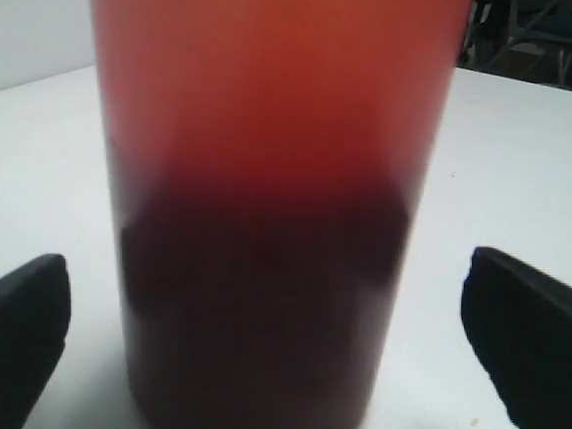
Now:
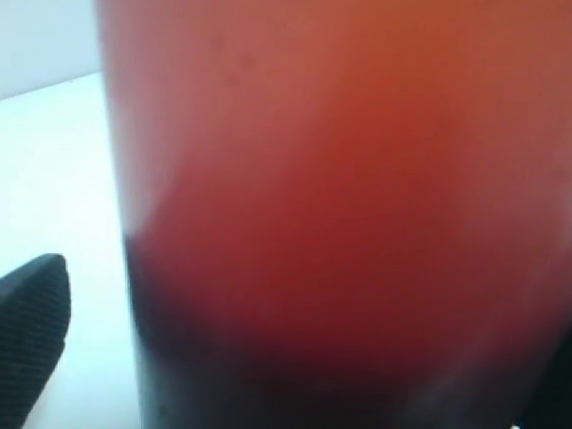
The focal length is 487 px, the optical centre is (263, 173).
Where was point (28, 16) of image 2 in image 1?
out of view
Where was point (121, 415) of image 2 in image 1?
[98, 342]
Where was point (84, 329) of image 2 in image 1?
hidden
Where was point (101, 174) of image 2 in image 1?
[63, 161]
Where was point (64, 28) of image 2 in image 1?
[18, 32]
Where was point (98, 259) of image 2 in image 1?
[66, 229]
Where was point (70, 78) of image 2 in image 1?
[25, 81]
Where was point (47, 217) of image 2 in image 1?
[14, 198]
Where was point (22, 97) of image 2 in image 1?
out of view
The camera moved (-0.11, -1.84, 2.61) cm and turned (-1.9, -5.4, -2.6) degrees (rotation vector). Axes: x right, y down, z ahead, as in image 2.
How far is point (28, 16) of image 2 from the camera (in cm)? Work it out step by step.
In image 1: out of view, so can't triangulate
Estimated depth ≈ 26.3 cm
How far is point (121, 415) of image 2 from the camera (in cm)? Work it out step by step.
In image 1: (98, 342)
Lens distortion: small
Corrected for the turn = (98, 342) rotated by (1.9, 5.4, 2.6) degrees = (142, 313)
Disparity in y = 313 − 415 = -102 px
Pixels from centre = 313 − 173 = 140 px
Depth = (focal length × move down − pixels from centre × move ahead) / disparity = (487 × (-1.84) − 140 × 2.61) / (-102) = (-896.08 − 365.4) / (-102) = -1261.48 / (-102) = 12.4 cm
